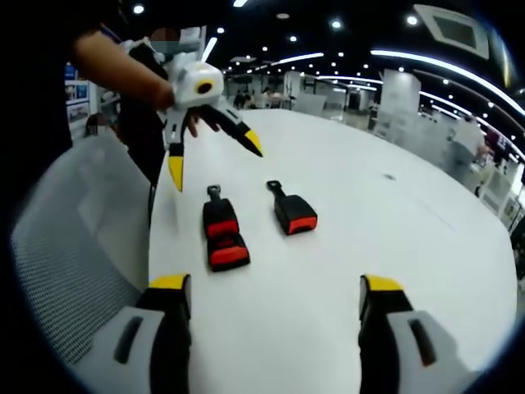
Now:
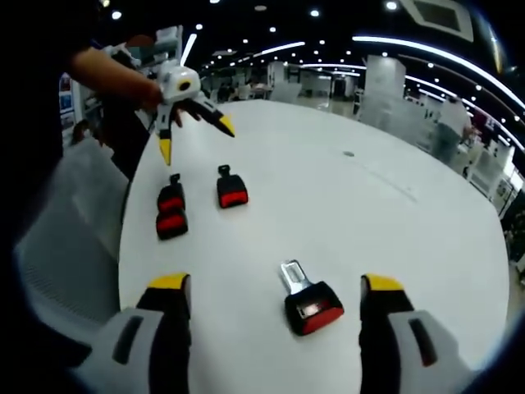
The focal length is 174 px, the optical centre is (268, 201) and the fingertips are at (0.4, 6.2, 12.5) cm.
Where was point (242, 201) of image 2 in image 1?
[309, 227]
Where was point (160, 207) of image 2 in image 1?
[207, 231]
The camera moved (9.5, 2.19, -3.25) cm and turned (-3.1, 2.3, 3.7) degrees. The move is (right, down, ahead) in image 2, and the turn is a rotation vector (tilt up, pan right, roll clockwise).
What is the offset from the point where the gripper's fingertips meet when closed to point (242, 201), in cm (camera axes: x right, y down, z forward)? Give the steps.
Match in image 1: (309, 227)
Lens distortion: small
With the camera's turn undone = (309, 227) rotated by (3.1, -2.3, -3.7) degrees = (303, 215)
Parallax in x = 303 - 242 = 61 px
Pixels from centre = 303 - 268 = 35 px
Depth = (focal length * move right - pixels from centre * move ahead) / parallax = (174 * 9.5 - 35 * (-3.25)) / 61 = (1653 - (-113.75)) / 61 = 1766.75 / 61 = 29.0 cm
Right of the camera = (x - centre x) * depth / focal length = (242 - 268) * 29.0 / 174 = -4.3 cm
Down from the camera = (y - centre y) * depth / focal length = (201 - 201) * 29.0 / 174 = 0.0 cm
Offset = (right, down, depth) - fingertips = (-4.3, 0.0, 29.0) - (0.4, 6.2, 12.5) = (-4.7, -6.2, 16.5) cm
Would closing now pinch that exact spot? no
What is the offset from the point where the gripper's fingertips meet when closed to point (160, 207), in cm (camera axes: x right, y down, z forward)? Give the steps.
Match in image 1: (207, 231)
Lens distortion: too large to triangulate
Depth by eye ≈ 25.4 cm
Right of the camera ≈ -18.3 cm
Down from the camera ≈ 0.9 cm
Offset = (right, down, depth) - fingertips = (-18.3, 0.9, 25.4) - (0.4, 6.2, 12.5) = (-18.7, -5.3, 12.9) cm
Would closing now pinch that exact spot? no
